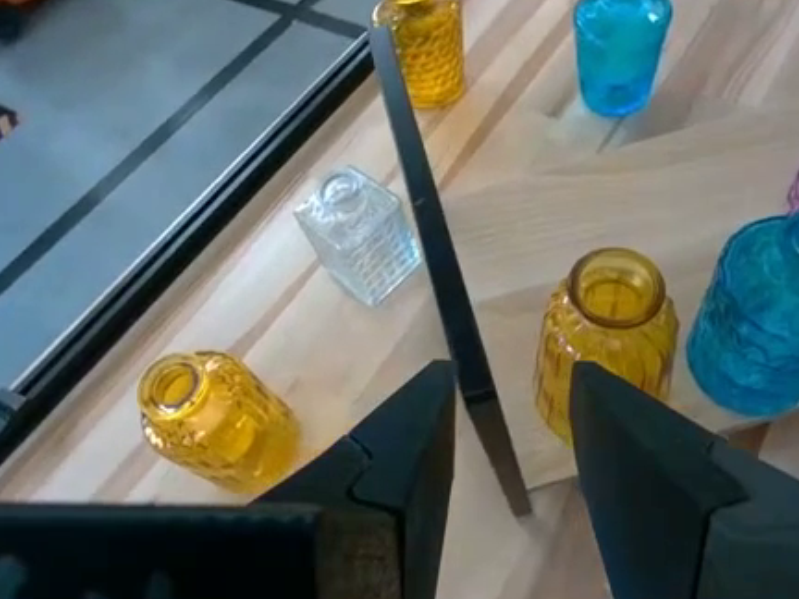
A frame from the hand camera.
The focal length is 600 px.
In this photo, the way the small amber vase seen at column 613, row 326 must go, left or right, to reach the teal-blue vase seen at column 792, row 296 is right.
Since the yellow vase seen at column 418, row 12 won't move, the small amber vase seen at column 613, row 326 must go to the left in the image to meet it.
the depth move for the yellow vase seen at column 418, row 12 to reach the small amber vase seen at column 613, row 326, relative to the camera, is closer
Vertical direction of the teal-blue vase seen at column 792, row 296 from the yellow vase seen at column 418, row 12 in the frame: down
toward the teal-blue vase seen at column 792, row 296, the camera-relative depth direction for the yellow vase seen at column 418, row 12: closer
Looking at the image, the small amber vase seen at column 613, row 326 is positioned relative to the yellow vase seen at column 418, row 12 in this vertical direction: down.
